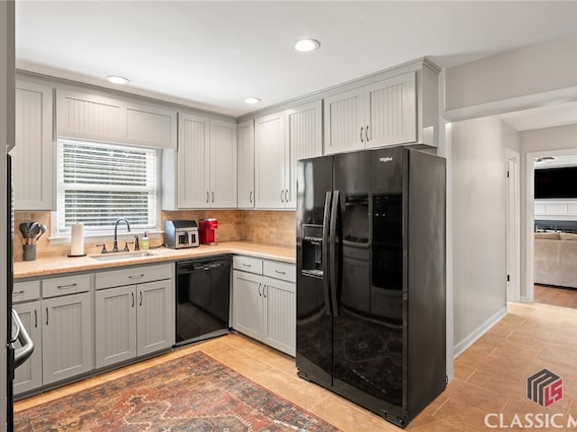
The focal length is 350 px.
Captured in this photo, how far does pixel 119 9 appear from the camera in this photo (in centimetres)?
196

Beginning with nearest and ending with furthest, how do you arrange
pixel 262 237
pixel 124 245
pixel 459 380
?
pixel 459 380 < pixel 124 245 < pixel 262 237

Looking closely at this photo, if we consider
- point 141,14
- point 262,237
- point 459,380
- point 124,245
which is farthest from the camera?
point 262,237

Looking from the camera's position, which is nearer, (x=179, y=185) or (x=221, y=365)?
(x=221, y=365)

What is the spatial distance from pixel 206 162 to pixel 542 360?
3.96 metres

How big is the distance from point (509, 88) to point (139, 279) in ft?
11.0

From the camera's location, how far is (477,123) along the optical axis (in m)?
3.84

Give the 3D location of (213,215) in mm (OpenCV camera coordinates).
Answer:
(-974, -6, 4546)

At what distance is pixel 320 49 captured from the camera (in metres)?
2.44

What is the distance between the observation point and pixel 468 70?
8.84 ft

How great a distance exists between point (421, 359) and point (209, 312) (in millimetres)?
2155

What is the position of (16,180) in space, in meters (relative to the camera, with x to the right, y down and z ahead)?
(-2.17, -0.29, 2.77)

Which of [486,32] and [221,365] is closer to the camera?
[486,32]

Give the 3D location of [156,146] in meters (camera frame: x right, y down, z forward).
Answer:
(-1.39, -0.73, 3.68)

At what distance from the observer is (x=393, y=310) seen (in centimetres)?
233

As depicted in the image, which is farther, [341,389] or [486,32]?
[341,389]

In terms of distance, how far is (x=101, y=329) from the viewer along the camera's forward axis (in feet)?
9.58

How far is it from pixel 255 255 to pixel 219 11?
2194mm

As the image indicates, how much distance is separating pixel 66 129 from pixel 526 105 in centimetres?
366

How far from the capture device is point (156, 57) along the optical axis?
102 inches

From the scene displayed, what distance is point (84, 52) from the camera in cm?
250

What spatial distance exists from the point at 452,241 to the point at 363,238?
1.00 metres

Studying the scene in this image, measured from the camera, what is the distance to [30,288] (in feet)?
8.38
